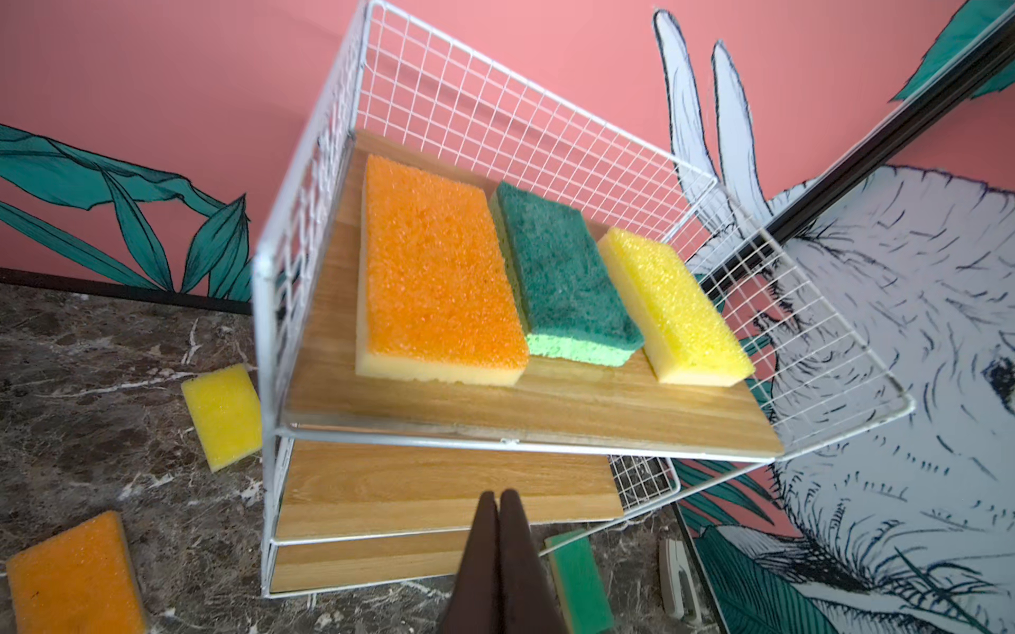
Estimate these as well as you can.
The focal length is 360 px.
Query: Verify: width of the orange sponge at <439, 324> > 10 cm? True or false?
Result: False
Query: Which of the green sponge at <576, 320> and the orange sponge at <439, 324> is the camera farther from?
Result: The green sponge
